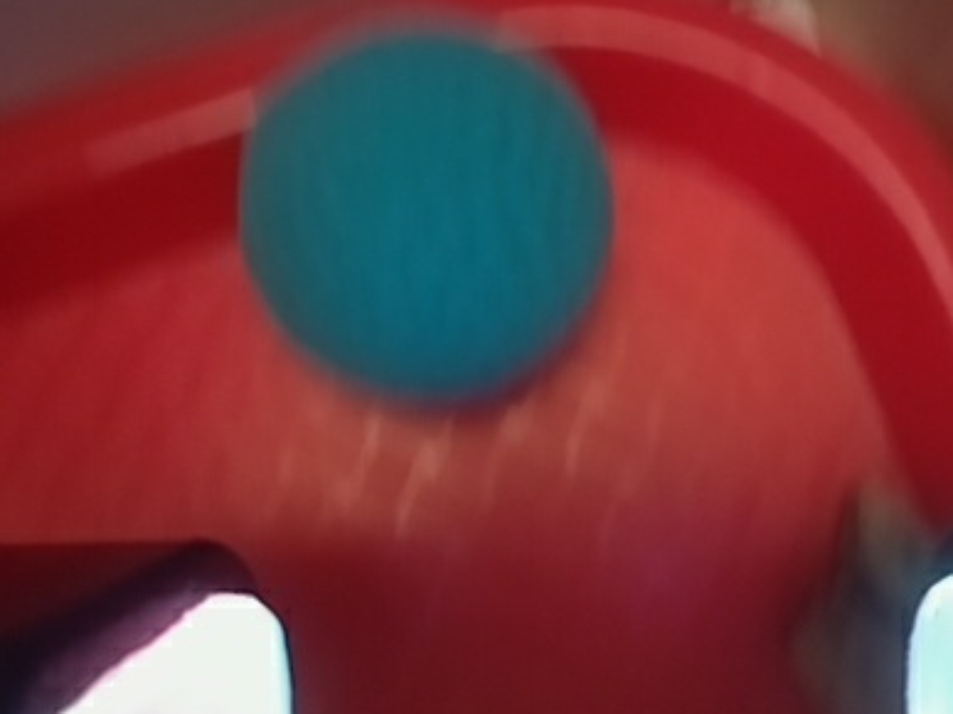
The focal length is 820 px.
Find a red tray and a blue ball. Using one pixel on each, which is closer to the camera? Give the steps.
Red tray: at (542, 594), depth ≈ 10.6 cm
Blue ball: at (427, 180), depth ≈ 8.3 cm
Comparison: 8.3 < 10.6
Closer: blue ball
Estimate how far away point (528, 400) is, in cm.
11.1
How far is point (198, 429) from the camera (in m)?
0.107
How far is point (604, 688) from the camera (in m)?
0.104
